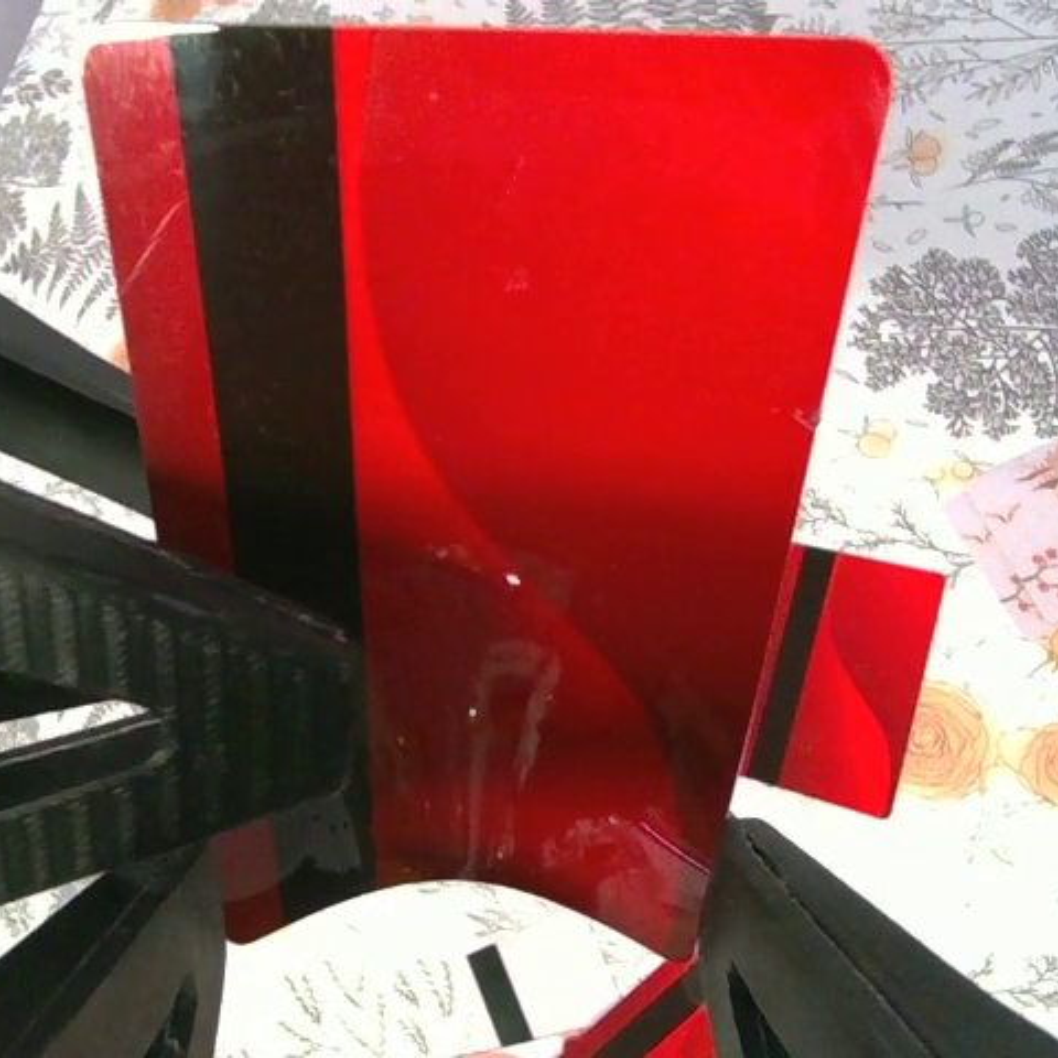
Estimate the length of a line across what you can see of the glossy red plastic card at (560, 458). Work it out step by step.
Real size: about 5.3 cm
Edge pixels: (135, 374), (799, 506)
Apparent size = sqrt((799 - 135)^2 + (506 - 374)^2) = 677 px
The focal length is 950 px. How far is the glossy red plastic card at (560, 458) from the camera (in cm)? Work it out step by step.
Distance = focal length * real size / apparent size = 950 * 5.3 / 677 = 7.4 cm
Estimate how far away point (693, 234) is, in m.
0.066
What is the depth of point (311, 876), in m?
0.097
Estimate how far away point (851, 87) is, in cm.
6.1
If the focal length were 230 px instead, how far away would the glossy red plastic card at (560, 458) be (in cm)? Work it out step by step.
Distance = focal length * real size / apparent size = 230 * 5.3 / 677 = 1.8 cm
